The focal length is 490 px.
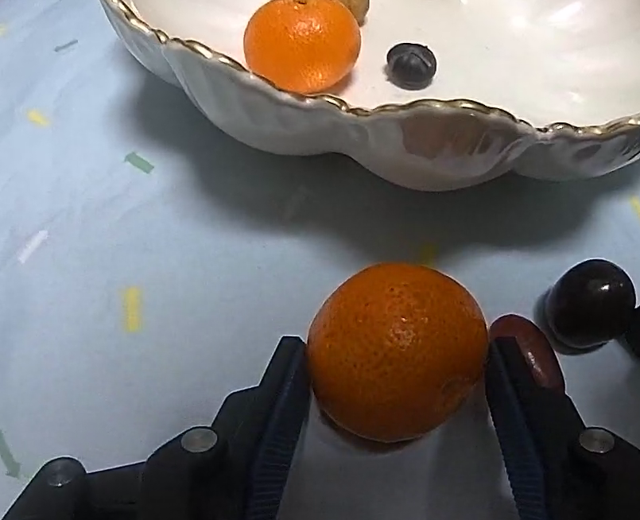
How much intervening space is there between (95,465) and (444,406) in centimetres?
9.3

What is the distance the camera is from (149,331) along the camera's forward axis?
0.14m

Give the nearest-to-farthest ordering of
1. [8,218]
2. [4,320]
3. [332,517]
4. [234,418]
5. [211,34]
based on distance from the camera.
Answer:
[234,418] < [332,517] < [4,320] < [8,218] < [211,34]

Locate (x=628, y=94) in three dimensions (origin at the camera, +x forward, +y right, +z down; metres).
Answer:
(0.174, 0.134, -0.072)

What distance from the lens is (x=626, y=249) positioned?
6.08 inches

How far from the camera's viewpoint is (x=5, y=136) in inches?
7.22

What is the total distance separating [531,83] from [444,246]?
0.339 feet

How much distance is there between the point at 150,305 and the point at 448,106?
0.10 metres

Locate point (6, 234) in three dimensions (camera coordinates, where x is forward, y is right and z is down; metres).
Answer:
(0.155, -0.118, -0.007)

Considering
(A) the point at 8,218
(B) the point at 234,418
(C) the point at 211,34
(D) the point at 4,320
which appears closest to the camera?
(B) the point at 234,418

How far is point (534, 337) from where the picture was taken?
12.4cm

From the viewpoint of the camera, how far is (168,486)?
7.0 cm

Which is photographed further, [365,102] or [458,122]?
[365,102]

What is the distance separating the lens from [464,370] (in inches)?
4.04

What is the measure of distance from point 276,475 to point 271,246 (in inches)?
3.23

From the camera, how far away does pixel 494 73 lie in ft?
0.66

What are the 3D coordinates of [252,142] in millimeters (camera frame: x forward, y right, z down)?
(140, -20, -34)

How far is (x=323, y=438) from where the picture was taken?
122 millimetres

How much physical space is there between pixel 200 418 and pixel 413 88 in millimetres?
150

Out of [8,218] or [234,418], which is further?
[8,218]

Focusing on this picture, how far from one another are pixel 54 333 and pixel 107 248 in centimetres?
3.4

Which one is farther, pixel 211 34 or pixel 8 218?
pixel 211 34

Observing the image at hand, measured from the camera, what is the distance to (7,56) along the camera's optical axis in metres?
0.22
